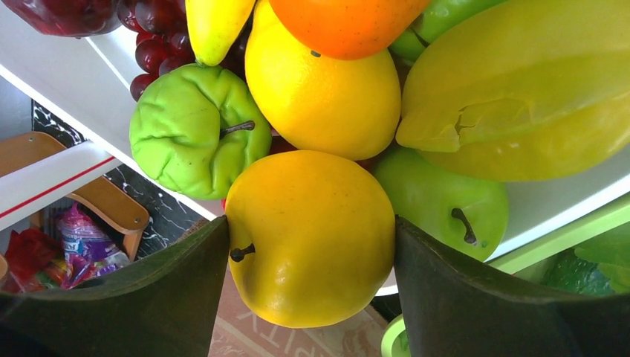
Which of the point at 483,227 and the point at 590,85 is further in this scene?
the point at 483,227

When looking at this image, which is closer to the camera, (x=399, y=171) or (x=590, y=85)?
(x=590, y=85)

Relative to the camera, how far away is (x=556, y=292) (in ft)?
0.218

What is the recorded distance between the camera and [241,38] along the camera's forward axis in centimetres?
14.9

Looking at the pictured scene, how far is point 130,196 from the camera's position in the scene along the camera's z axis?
416mm

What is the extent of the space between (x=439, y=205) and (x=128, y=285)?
0.433 ft

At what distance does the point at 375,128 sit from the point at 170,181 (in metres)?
0.097

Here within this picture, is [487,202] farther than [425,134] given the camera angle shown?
Yes

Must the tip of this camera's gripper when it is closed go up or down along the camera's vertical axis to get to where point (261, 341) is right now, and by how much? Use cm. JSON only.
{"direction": "down", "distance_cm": 9.2}

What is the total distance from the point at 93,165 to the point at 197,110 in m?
0.122

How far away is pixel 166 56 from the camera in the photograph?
194 mm

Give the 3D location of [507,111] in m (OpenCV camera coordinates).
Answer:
(0.056, -0.021, 0.094)

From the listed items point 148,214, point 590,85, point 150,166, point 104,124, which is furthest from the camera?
point 148,214

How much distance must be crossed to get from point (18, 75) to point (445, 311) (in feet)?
0.895

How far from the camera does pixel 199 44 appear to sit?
5.35 inches

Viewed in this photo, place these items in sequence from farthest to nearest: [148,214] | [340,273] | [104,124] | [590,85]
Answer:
1. [148,214]
2. [104,124]
3. [340,273]
4. [590,85]

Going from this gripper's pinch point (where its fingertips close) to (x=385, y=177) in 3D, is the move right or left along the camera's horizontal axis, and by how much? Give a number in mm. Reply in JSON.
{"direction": "right", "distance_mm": 38}

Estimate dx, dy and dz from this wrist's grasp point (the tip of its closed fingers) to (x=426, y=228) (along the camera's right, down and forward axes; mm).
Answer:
(56, 4, 8)

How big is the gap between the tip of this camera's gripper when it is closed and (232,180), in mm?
43

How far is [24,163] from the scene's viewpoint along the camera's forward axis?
376 millimetres

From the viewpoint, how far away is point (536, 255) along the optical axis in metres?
0.167

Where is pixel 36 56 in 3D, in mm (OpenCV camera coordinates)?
(-188, -85, 214)

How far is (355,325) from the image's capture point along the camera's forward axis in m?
0.318

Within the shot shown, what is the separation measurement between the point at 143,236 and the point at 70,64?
0.951 ft

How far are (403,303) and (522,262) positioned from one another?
0.288 ft

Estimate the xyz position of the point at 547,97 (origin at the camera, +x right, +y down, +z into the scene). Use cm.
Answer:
(6.2, -2.3, 8.5)

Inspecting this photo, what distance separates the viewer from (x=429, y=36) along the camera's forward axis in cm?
12.3
